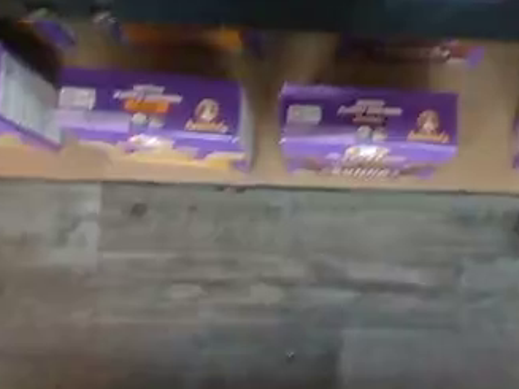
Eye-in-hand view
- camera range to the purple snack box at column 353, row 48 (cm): 91.3
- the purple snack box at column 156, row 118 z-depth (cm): 73.2
